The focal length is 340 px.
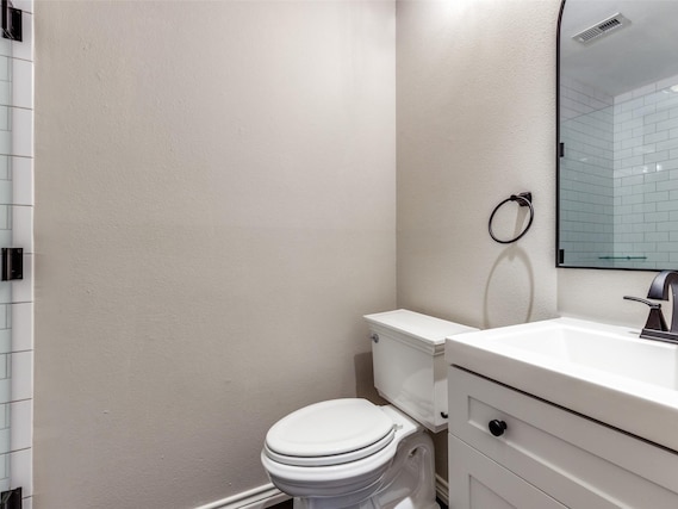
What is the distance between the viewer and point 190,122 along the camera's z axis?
1.33 m

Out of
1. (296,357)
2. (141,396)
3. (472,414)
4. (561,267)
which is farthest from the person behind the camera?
(296,357)

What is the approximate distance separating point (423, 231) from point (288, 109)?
812 mm

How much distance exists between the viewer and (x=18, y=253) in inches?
43.1

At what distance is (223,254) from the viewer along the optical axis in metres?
1.38

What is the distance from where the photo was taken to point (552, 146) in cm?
105

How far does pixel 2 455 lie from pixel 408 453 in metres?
1.31

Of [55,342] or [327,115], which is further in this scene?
[327,115]

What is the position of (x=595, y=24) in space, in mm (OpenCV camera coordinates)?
(760, -681, 977)

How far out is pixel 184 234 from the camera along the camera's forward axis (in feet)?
4.34

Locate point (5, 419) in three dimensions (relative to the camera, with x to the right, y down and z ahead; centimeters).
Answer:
(-100, 49, 108)

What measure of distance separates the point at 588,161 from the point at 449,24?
860 millimetres

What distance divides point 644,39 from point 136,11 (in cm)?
161

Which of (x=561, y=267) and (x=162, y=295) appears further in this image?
(x=162, y=295)

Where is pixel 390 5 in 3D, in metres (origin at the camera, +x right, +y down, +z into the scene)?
(0.27, -1.28, 1.74)

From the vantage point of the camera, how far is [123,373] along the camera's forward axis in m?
1.23

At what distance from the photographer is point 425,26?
155 cm

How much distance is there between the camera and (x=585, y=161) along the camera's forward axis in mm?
992

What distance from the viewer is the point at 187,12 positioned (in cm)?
132

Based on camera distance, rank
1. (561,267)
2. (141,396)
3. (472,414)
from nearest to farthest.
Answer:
(472,414) → (561,267) → (141,396)

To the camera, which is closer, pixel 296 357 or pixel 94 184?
pixel 94 184

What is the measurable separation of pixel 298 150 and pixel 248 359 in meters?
0.92

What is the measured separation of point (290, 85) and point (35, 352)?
134cm
